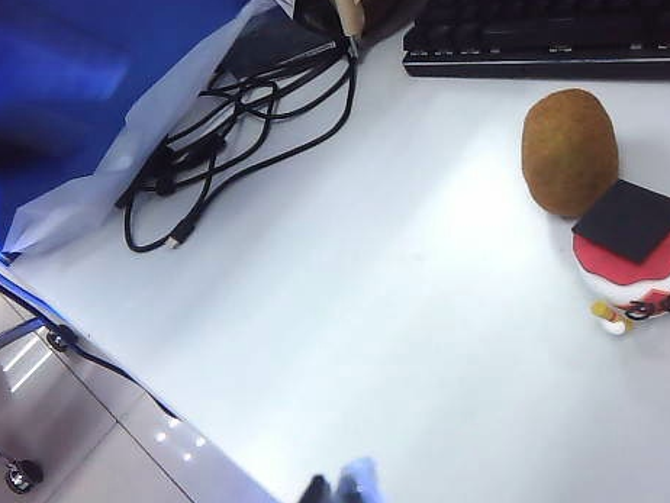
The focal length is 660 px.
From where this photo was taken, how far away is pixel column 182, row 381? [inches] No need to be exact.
17
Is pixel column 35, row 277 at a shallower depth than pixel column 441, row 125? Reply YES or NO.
NO
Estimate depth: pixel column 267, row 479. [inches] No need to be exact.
14
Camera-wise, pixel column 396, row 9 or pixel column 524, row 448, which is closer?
pixel column 524, row 448
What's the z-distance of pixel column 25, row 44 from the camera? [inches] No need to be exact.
12
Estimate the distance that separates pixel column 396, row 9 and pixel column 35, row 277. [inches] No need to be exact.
15
